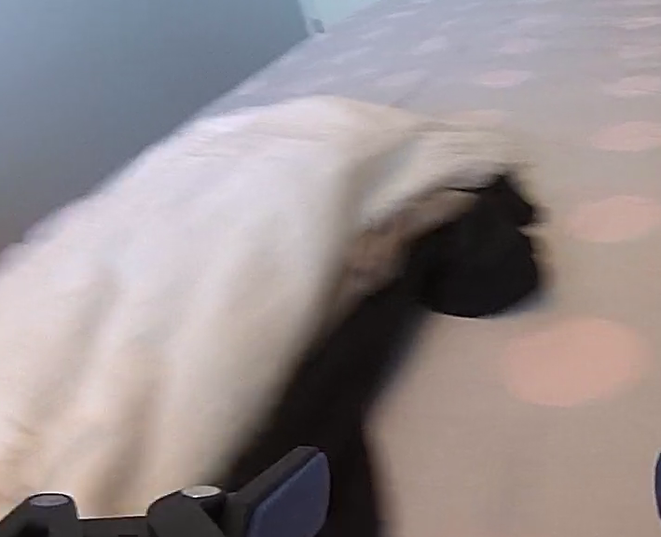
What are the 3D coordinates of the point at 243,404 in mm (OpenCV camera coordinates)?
(-39, 59, 305)

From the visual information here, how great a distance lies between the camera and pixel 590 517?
0.257m

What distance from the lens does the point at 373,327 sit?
35.7cm

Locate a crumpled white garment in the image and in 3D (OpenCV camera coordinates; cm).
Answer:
[101, 305], at (-11.8, 1.8, 34.4)

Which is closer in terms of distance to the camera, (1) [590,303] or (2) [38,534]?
(2) [38,534]

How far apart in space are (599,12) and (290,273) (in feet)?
2.827

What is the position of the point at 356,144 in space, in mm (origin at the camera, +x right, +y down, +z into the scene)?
(14, -69, 391)

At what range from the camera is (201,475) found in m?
0.292

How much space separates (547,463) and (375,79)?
2.480 feet

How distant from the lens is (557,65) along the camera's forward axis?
78.0 centimetres

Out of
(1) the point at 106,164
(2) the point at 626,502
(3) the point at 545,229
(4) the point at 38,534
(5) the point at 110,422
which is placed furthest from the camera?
(1) the point at 106,164

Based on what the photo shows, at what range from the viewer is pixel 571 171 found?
1.719ft

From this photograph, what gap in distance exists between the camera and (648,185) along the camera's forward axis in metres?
0.470

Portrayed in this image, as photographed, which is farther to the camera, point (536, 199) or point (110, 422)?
point (536, 199)

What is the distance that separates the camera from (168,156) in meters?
0.431

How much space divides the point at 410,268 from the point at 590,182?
0.204 m

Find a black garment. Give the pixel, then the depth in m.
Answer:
(483, 258), 0.382 m

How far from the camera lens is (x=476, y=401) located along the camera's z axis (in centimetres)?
33.8

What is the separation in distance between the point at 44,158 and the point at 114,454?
165.9 cm
